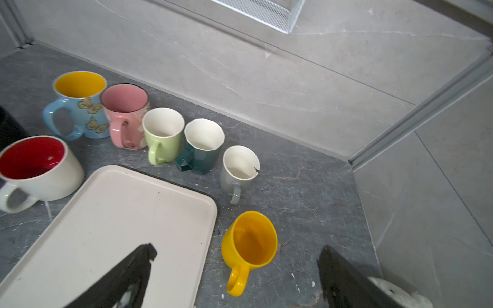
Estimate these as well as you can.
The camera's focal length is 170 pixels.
1. How much should the hand move in the plane normal to the approach direction to point right at the handle at (59, 104)? Report lengths in centimetres. Format: JSON Use signs: + is right and up.
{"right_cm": -33.6, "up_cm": 2.2}
2. How far do the arm's fingertips sit from the tray at (127, 210)? Report lengths in centimetres. Format: JSON
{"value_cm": 33.7}
3. Given the gripper's current pointing direction, how far ahead of the fingertips is the handle at (59, 104)? Report lengths in centimetres. Format: JSON
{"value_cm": 26.3}
